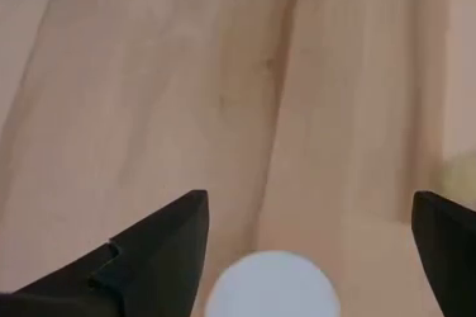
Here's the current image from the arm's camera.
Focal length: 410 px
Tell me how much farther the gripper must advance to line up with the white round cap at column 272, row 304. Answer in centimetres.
1.8 centimetres
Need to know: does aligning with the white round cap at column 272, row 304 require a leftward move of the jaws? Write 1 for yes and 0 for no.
1
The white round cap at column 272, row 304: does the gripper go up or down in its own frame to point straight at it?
down
